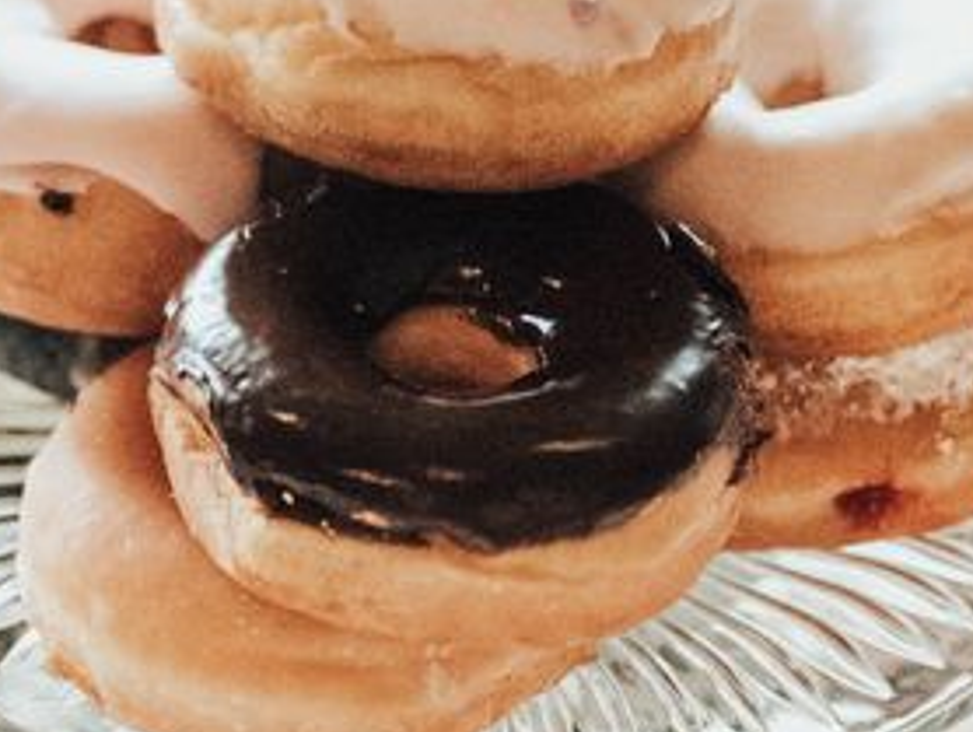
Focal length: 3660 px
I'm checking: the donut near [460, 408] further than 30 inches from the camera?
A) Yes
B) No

B) No

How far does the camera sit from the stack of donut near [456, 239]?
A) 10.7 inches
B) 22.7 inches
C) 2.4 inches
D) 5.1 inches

B) 22.7 inches

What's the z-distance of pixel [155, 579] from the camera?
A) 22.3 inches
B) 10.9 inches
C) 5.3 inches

A) 22.3 inches

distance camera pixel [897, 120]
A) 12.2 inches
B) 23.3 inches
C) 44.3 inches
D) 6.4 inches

B) 23.3 inches

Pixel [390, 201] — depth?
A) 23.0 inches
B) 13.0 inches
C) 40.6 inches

A) 23.0 inches

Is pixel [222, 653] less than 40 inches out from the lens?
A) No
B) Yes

B) Yes

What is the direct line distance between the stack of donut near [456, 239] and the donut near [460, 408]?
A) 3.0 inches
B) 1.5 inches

B) 1.5 inches

